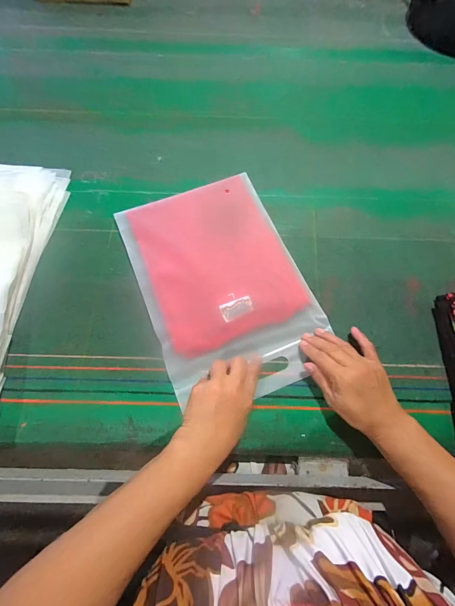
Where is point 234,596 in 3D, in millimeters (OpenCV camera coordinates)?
(6, 224, 218)

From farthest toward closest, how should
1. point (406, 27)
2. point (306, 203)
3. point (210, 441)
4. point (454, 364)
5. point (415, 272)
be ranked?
1. point (406, 27)
2. point (306, 203)
3. point (415, 272)
4. point (454, 364)
5. point (210, 441)

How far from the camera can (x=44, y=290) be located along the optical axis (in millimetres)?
448

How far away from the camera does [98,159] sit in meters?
0.540

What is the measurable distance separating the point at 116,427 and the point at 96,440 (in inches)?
1.18

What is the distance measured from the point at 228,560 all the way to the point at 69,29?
108.2cm

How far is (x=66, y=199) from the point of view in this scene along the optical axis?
1.694ft

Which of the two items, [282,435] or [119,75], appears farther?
[119,75]

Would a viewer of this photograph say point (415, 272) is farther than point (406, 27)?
No

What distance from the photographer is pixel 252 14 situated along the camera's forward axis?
739mm

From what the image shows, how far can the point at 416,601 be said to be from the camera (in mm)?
205

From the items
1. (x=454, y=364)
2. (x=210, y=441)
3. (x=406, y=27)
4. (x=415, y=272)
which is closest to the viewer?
(x=210, y=441)

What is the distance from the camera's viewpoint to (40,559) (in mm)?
240

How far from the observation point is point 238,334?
0.416 meters

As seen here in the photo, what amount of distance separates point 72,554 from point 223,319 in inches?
11.29

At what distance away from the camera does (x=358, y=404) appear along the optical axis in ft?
1.141

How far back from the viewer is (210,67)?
0.741 m

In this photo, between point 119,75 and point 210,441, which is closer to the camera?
point 210,441

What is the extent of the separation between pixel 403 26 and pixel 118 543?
3.643ft

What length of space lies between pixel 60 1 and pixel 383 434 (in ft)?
3.777

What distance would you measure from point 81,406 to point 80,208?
1.103ft

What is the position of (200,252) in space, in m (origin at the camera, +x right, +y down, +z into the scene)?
(-0.044, -0.083, 0.463)

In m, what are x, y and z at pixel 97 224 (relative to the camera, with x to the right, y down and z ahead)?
(-0.224, -0.135, 0.492)
